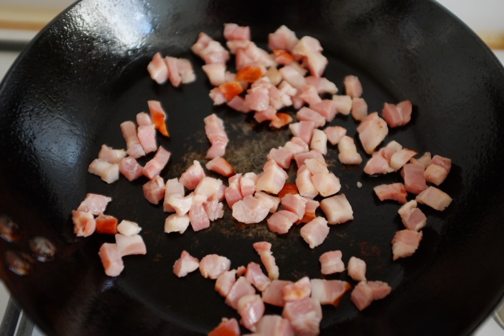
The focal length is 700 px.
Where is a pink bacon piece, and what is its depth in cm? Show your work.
Location: (215, 136)
Edges: (213, 113), (217, 156)
Size in the image = sqrt((217 - 213)^2 + (156 - 113)^2) = 43 px
Real size: about 2.3 cm
Distance = focal length * real size / size in the image = 700 * 2.3 / 43 = 37.4 cm
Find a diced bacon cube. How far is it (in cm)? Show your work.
Location: (372, 131)
Edges: (367, 152), (377, 112)
Size in the image = sqrt((377 - 367)^2 + (152 - 112)^2) = 41 px
Real size: about 2.2 cm
Distance = focal length * real size / size in the image = 700 * 2.2 / 41 = 37.6 cm
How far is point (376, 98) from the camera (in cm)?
38.8
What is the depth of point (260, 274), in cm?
32.6
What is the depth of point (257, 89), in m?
0.376
